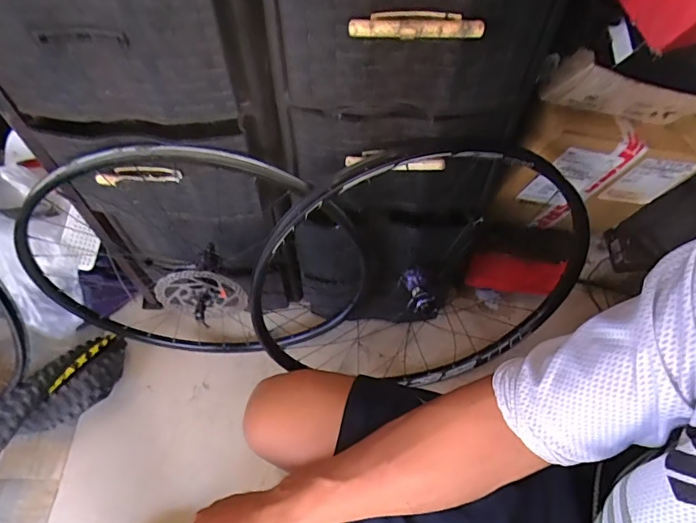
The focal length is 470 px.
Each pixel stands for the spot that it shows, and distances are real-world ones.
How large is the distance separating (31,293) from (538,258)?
1.010m

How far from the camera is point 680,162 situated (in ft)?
2.410

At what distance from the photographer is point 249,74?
0.589m

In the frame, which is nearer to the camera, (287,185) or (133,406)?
(287,185)

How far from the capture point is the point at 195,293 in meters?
0.808

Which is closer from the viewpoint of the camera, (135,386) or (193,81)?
(193,81)

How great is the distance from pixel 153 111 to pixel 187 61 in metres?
0.093

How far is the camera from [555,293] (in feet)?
3.024

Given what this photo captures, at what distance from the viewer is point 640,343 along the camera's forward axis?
0.283 m

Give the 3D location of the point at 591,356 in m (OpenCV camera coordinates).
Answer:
(0.164, 0.064, 0.321)

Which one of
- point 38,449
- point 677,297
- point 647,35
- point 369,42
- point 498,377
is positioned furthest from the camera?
point 38,449

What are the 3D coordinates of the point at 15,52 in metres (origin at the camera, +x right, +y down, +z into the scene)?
(-0.373, -0.234, 0.515)

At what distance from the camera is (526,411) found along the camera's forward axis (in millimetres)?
362

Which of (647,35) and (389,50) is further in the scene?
(647,35)

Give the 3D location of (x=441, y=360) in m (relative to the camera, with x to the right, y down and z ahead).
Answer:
(0.219, 0.232, 1.105)

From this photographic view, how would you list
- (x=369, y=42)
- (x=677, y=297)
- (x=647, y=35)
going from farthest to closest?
(x=647, y=35), (x=369, y=42), (x=677, y=297)

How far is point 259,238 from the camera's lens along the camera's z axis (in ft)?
2.826

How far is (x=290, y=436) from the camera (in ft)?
1.585

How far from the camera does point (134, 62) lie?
0.527 metres

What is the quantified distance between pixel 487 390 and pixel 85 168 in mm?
564

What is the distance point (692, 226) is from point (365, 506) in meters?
0.804

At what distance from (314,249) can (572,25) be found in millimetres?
504

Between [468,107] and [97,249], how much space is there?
0.760 m
